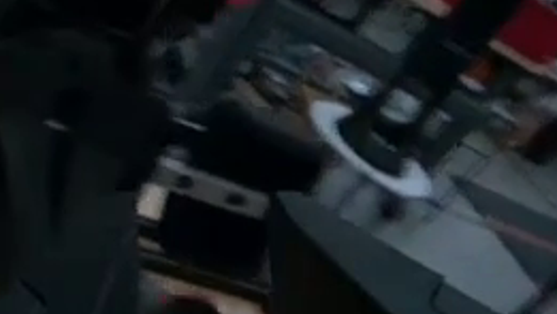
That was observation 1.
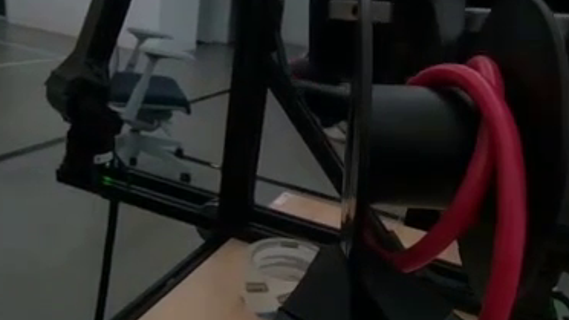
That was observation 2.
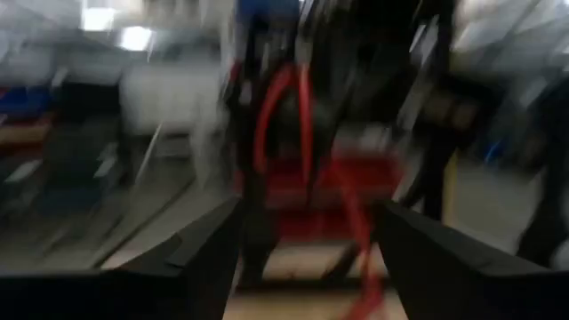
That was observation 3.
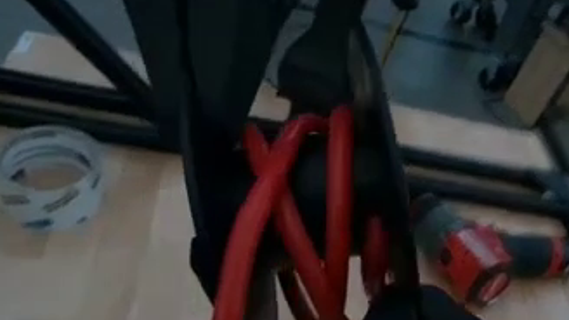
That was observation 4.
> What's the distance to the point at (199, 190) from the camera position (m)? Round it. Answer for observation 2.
0.7 m.
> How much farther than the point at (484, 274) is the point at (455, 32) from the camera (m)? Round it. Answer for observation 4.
2.3 m.
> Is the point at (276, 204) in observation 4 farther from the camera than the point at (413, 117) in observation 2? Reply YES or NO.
NO.
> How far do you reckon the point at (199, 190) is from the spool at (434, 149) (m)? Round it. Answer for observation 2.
0.6 m.
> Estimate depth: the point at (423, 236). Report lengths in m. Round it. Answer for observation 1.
3.6 m.
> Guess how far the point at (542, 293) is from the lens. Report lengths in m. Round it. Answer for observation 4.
0.6 m.
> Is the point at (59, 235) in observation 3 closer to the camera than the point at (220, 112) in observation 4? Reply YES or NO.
NO.
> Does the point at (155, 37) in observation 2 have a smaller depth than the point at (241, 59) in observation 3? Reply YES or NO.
NO.
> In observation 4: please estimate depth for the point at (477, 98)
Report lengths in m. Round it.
2.4 m.
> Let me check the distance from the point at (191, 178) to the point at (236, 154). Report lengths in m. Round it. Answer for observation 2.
2.1 m.
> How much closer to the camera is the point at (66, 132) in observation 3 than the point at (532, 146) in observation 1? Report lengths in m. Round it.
3.2 m.
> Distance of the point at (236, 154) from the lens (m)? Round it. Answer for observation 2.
0.6 m.
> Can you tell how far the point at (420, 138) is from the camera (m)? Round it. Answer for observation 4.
0.8 m.
